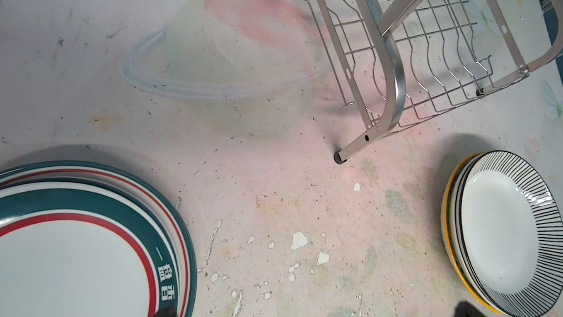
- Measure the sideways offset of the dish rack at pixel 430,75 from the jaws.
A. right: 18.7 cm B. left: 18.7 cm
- A
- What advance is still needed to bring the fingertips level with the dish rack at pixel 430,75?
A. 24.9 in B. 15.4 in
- B
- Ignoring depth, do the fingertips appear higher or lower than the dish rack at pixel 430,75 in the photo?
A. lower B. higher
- A
